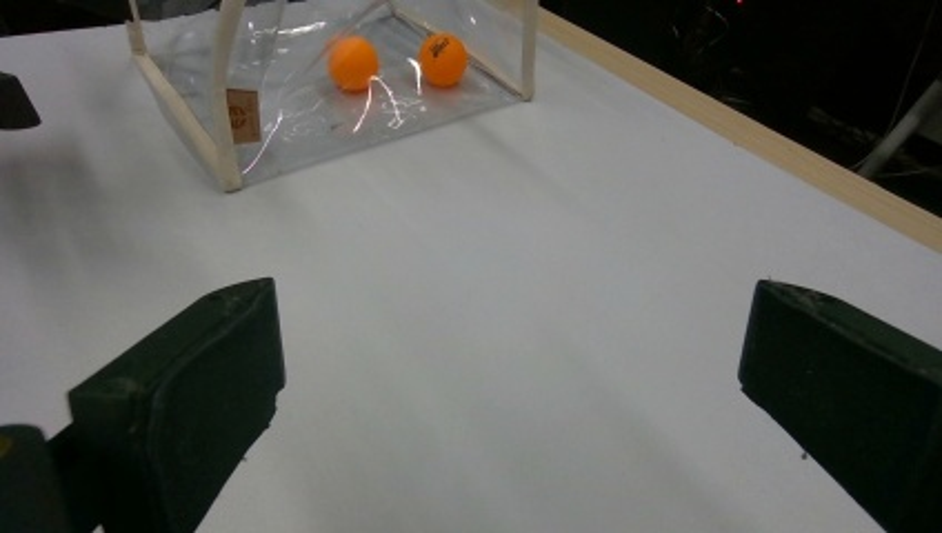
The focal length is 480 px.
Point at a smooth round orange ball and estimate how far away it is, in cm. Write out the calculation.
Position in the image: (354, 58)
Edges: (353, 36), (353, 89)
Span in the image = 89 − 36 = 53 px
True span ≈ 3.9 cm
Distance = focal length × true span / span in the image = 480 × 3.9 / 53 = 35.3 cm
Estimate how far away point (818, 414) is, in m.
0.075
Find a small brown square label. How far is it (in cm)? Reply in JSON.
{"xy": [243, 98], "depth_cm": 27.9}
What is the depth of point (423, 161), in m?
0.332
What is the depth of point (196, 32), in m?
0.428
